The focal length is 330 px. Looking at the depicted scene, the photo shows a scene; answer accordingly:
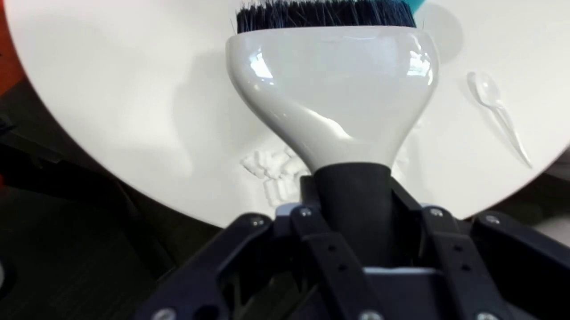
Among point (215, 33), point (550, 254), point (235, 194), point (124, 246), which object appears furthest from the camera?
point (124, 246)

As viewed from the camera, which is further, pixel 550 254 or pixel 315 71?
pixel 315 71

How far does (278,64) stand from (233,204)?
0.814 ft

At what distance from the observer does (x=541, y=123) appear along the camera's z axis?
17.64 inches

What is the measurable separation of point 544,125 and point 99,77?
58.8 cm

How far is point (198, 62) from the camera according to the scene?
16.74 inches

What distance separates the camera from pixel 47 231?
115.7 centimetres

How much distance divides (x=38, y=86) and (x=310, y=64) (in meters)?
0.39

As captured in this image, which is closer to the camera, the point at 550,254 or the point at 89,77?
the point at 550,254

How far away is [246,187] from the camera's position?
389 mm

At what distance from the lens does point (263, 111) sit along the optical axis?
0.540ft

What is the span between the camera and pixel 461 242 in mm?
100

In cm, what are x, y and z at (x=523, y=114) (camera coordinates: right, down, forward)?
(32.3, -6.5, 44.9)

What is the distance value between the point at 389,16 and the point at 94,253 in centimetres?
128.6

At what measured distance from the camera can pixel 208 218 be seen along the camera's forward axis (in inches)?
14.73

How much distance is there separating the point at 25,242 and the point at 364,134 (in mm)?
1401

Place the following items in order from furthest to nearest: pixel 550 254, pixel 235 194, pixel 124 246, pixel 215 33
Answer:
1. pixel 124 246
2. pixel 215 33
3. pixel 235 194
4. pixel 550 254

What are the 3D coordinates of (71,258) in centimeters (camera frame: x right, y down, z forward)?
(-75.6, 34.1, 114.0)

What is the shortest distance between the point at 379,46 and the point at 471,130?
1.109 ft

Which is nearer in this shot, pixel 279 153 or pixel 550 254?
pixel 550 254

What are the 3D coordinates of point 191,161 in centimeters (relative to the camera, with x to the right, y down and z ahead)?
(-11.5, 0.0, 39.0)

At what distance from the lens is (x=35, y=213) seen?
1171 millimetres

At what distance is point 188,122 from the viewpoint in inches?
15.87
